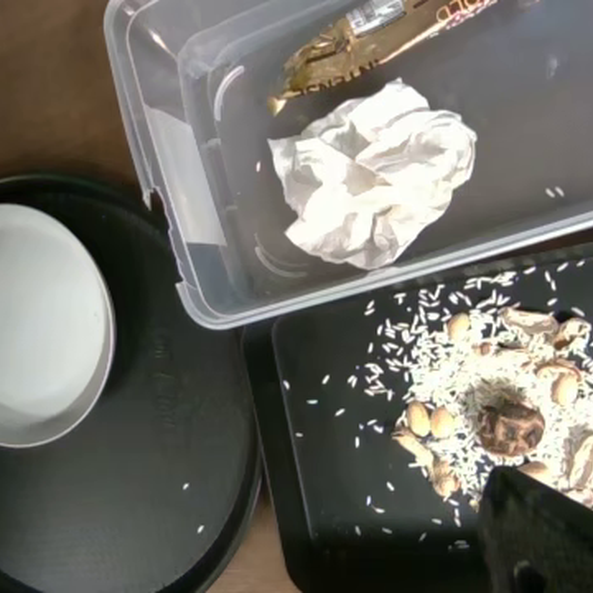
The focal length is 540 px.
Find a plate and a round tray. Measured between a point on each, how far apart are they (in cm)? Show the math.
Plate: at (14, 312), depth: about 42.9 cm
Round tray: at (116, 508), depth: about 41.0 cm
Difference in the image plane: about 17.3 cm
Depth difference = 42.9 - 41.0 = 1.9 cm
Straight-line distance = sqrt(difference in the image plane^2 + depth difference^2) = sqrt(17.3^2 + 1.9^2) = 17.4 cm
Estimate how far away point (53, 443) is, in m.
0.43
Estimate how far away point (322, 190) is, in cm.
30.8
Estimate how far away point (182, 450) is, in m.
0.39
